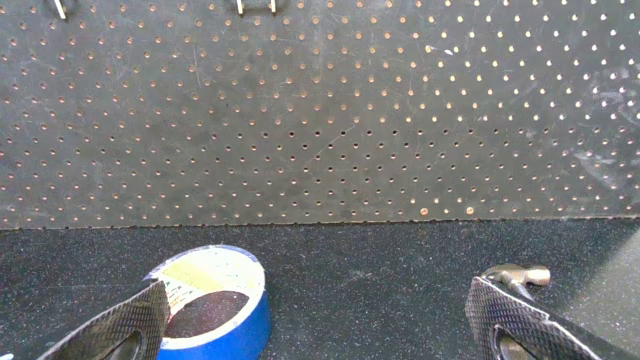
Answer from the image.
Should the robot move its gripper left or right to line up with the pegboard located at (x=358, y=110)?

right

Could you check whether the tape roll located at (x=227, y=324) is right or left of the gripper in this image?

left

Tell me whether the pegboard located at (x=358, y=110) has to head closer to the camera or farther from the camera to reach the tape roll located at (x=227, y=324).

closer

In image coordinates, must the pegboard located at (x=358, y=110) move up or down to reach the tape roll located at (x=227, y=324)?

down

